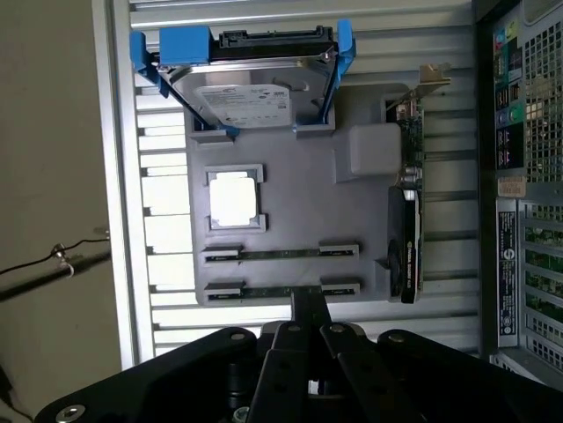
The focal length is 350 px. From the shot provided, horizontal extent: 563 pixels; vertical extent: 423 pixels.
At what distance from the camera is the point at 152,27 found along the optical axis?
33.8cm

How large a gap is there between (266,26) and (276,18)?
1.2cm

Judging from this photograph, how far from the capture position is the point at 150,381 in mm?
83

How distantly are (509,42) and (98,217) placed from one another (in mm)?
1244

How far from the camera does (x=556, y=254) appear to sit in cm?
27.7

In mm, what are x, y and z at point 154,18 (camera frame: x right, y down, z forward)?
(-125, -194, 338)

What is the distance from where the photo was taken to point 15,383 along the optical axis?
1.262 meters

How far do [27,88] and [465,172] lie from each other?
1436 millimetres

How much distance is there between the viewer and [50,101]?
1200mm

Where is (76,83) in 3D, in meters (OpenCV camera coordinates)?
(-0.708, -0.459, 1.189)

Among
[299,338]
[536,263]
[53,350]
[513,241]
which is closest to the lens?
[299,338]

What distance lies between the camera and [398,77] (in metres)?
0.334

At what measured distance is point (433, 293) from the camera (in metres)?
0.346

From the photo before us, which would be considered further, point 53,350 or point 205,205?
point 53,350

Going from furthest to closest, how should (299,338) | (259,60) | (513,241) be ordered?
(513,241), (259,60), (299,338)

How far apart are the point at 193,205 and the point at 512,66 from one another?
30.8 cm

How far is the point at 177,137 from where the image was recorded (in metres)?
0.343

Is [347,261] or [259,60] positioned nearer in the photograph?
[259,60]

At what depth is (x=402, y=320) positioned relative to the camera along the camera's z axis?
0.349 meters

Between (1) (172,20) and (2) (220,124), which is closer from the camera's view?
(2) (220,124)

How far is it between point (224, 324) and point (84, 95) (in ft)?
3.830

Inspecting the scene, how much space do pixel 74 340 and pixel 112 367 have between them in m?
0.168

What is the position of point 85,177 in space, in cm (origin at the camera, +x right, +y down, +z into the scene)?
(-68.1, -13.2, 120.0)
